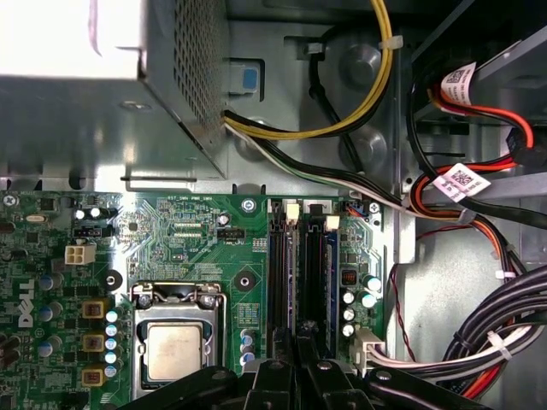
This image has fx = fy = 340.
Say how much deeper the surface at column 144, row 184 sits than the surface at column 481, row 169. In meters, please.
0.051 meters.

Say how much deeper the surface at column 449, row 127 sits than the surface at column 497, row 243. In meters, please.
0.040 meters.

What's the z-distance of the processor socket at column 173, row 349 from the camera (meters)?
0.184 meters.

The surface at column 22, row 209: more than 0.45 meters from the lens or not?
No.

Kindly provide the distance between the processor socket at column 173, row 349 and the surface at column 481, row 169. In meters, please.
0.176 meters.

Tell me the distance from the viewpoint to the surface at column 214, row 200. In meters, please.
0.193 meters.

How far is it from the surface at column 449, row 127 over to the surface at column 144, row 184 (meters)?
0.186 meters.

